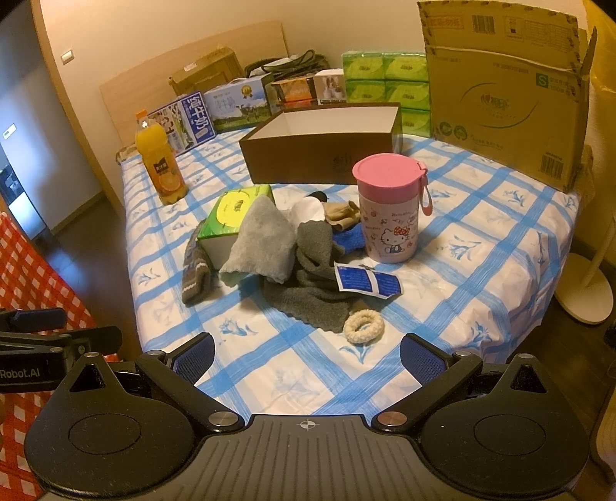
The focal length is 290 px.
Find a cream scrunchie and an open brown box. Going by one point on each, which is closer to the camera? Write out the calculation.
Cream scrunchie: at (364, 326), depth ≈ 35.0 cm
Open brown box: at (322, 145), depth ≈ 54.0 cm
Compare the depths: 35.0 < 54.0
Closer to the camera: cream scrunchie
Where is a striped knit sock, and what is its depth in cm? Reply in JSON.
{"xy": [196, 276], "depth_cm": 41.0}
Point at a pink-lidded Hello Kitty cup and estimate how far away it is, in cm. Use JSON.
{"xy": [389, 208], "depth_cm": 34.9}
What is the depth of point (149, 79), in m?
1.32
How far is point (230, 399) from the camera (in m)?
0.31
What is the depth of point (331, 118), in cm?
72.1
